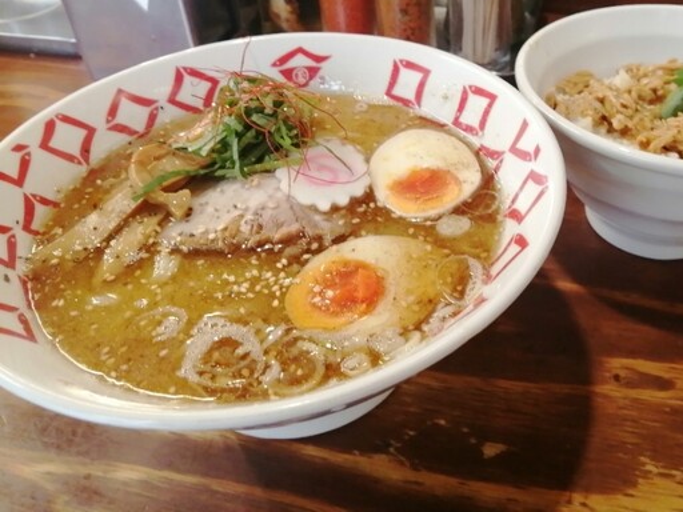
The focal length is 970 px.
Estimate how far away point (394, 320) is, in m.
0.375
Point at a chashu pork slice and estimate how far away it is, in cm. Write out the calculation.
Position in the image: (246, 218)
Edge pixels: (160, 232), (339, 222)
Apparent size = √((339 − 160)² + (232 − 222)²) = 179 px
Actual size ≈ 7.7 cm
Distance from the camera = focal length × actual size ÷ apparent size = 970 × 7.7 ÷ 179 = 41.7 cm
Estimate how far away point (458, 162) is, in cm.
43.4
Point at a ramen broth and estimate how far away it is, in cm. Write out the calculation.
Position in the image: (250, 287)
Edge pixels: (46, 331), (498, 235)
Apparent size = √((498 − 46)² + (331 − 235)²) = 462 px
Actual size ≈ 18.4 cm
Distance from the camera = focal length × actual size ÷ apparent size = 970 × 18.4 ÷ 462 = 38.6 cm
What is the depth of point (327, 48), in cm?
47.4
